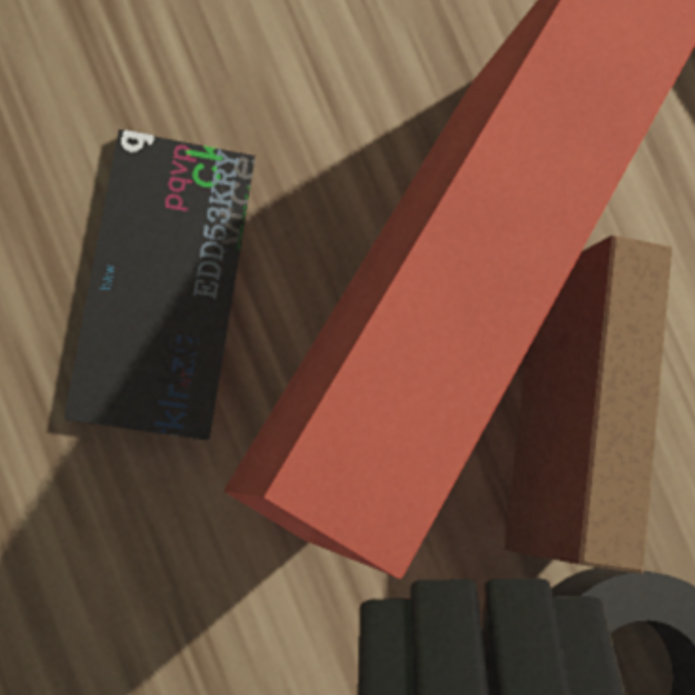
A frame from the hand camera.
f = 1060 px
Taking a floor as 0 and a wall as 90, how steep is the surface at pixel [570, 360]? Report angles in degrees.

90°

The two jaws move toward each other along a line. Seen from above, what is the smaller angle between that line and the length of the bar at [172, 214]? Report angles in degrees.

81°

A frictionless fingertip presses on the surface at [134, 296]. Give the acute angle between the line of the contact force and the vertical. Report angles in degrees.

0°

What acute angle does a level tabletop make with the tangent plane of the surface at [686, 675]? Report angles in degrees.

90°

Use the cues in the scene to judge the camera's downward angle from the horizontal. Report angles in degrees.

78°

